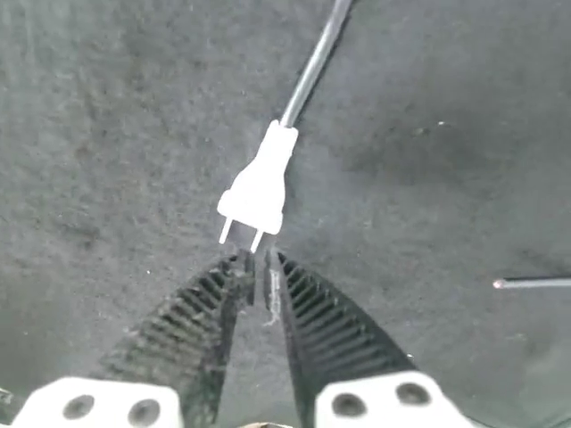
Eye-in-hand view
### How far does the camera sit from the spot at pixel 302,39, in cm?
Approx. 12.3 cm

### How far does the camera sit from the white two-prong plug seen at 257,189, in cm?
Approx. 14.8 cm

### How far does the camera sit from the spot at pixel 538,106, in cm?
Approx. 12.9 cm

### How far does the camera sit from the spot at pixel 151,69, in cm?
Approx. 13.2 cm

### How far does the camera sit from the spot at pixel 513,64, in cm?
Approx. 12.2 cm

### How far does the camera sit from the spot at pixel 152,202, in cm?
Approx. 16.3 cm

